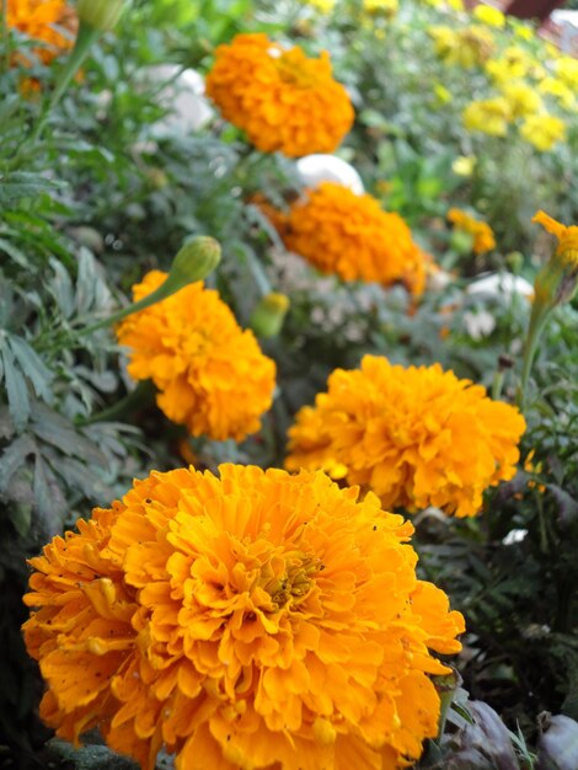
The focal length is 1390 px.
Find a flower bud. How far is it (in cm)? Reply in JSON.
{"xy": [176, 278], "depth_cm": 37.3}
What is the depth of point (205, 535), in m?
0.287
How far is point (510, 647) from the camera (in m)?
0.359
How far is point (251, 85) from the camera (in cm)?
52.3
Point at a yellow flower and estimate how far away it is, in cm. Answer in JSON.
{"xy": [242, 624], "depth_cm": 28.2}
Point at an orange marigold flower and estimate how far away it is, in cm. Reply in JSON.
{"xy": [408, 437], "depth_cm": 37.2}
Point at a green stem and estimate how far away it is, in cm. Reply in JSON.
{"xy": [68, 74], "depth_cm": 39.4}
